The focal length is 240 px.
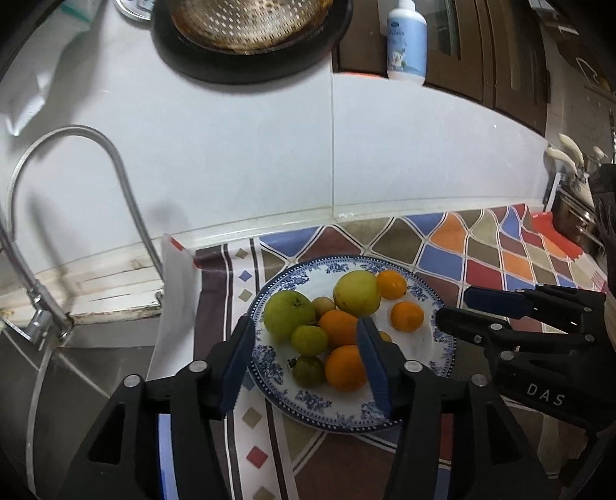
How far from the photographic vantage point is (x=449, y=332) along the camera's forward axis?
0.127 metres

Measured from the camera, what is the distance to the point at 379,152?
288 mm

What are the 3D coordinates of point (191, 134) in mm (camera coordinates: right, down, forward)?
(-133, -148, 225)

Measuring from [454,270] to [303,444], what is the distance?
294 mm

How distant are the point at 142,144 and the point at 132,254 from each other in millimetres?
162

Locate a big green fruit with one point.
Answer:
(289, 315)

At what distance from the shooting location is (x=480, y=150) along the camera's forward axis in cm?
30.9

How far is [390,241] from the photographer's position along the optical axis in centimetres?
33.3

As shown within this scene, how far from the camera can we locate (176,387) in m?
0.062

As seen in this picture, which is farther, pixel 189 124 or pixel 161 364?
pixel 189 124

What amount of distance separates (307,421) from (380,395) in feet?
0.356

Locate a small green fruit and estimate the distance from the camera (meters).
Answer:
(308, 340), 0.180 meters

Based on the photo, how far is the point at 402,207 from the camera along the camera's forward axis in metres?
0.337

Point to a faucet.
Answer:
[77,129]

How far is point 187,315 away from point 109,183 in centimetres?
21.1

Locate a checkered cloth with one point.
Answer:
(481, 265)

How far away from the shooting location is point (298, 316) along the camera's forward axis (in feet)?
0.667

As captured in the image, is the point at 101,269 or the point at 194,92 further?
the point at 101,269

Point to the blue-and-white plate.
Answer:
(442, 339)

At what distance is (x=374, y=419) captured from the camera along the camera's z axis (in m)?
0.148

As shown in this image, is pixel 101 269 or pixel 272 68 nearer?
pixel 272 68

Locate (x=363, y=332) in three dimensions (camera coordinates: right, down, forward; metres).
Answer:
(0.028, 0.034, 0.106)

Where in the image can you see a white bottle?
[407, 42]
